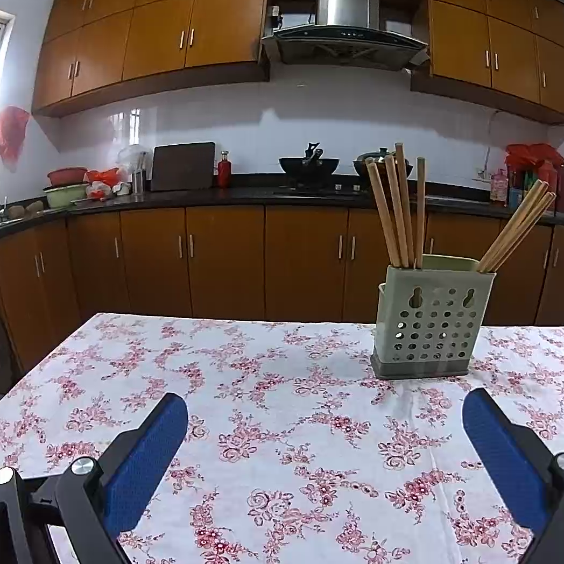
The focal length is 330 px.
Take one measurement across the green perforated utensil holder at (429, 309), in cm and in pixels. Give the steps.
True size ≈ 15.8 cm
Edge pixels: (426, 377), (440, 256)
Size in pixels = sqrt((440 - 426)^2 + (377 - 256)^2) = 122 px
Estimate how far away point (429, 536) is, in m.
0.196
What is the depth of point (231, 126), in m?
1.820
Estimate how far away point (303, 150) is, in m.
1.901
